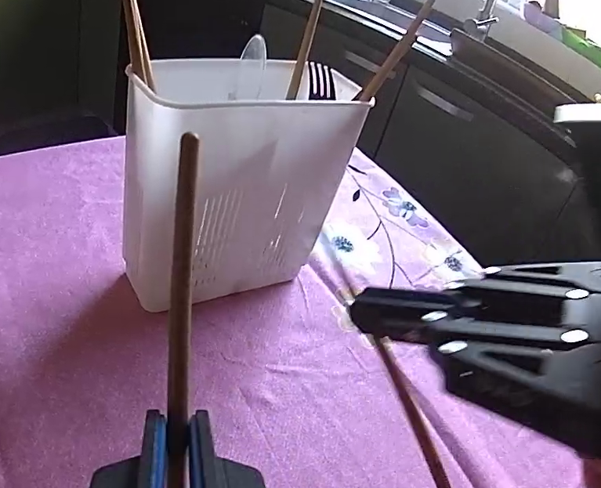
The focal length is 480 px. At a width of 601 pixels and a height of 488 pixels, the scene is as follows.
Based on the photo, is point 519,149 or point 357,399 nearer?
point 357,399

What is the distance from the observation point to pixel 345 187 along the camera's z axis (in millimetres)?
528

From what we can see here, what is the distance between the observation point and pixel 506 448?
1.068 feet

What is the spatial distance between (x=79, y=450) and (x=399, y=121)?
0.93 m

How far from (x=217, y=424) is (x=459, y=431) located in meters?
0.18

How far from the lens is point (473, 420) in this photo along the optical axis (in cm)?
33.6

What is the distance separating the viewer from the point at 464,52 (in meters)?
0.93

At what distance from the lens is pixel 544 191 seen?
33.44 inches

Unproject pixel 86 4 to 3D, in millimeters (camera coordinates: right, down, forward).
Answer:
(-734, -939, 1536)

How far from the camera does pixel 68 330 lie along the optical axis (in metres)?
0.28

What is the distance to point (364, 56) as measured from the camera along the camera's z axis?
3.275 feet

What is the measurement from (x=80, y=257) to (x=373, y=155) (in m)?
0.84

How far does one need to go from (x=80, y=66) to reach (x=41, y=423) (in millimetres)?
1858

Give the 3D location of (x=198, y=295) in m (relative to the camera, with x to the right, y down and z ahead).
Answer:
(-0.071, 0.036, 0.330)

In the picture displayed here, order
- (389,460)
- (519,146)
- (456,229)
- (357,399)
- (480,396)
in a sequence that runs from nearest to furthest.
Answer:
(480,396), (389,460), (357,399), (519,146), (456,229)

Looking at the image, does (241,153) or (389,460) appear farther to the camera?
(389,460)

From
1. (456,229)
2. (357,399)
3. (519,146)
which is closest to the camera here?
(357,399)

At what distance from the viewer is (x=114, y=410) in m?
0.25

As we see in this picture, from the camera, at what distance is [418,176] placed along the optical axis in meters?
1.03

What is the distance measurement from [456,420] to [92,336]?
26.8 cm

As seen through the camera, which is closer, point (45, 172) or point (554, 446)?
point (554, 446)

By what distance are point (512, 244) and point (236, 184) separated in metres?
0.81

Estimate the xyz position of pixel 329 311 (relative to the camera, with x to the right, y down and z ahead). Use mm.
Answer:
(23, 51, 373)
